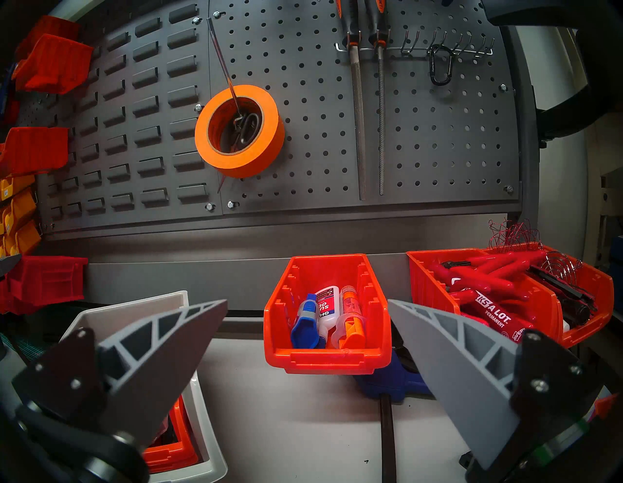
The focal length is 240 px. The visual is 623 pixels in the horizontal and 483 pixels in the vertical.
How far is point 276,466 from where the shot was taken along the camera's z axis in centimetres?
19.4

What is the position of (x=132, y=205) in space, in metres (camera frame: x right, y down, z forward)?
(-0.307, -0.060, 0.382)

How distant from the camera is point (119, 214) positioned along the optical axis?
1.278ft

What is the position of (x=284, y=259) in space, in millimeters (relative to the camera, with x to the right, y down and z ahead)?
(-33, 29, 340)

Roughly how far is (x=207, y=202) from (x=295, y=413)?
320 mm

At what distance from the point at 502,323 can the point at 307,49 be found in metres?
0.399

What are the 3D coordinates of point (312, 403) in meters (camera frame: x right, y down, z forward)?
(0.006, 0.200, 0.272)

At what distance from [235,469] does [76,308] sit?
485 mm

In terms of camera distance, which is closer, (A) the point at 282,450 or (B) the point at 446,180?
(A) the point at 282,450

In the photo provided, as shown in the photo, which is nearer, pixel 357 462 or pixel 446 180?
pixel 357 462

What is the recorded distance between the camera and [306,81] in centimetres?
31.4

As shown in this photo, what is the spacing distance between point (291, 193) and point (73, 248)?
0.648 m

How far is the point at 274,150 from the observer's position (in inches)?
11.77

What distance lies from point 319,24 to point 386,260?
0.349m

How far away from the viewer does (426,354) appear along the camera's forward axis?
0.257 ft

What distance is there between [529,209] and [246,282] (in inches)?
17.65

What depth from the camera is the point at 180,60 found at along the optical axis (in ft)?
1.055

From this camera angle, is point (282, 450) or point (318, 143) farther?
point (318, 143)

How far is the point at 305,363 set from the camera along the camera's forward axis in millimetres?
192

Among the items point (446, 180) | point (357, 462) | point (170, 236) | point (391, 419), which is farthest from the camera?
point (170, 236)

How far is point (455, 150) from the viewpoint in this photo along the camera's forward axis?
310 millimetres

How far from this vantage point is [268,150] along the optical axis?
0.286 m

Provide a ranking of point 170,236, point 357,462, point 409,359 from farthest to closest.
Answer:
point 170,236
point 409,359
point 357,462
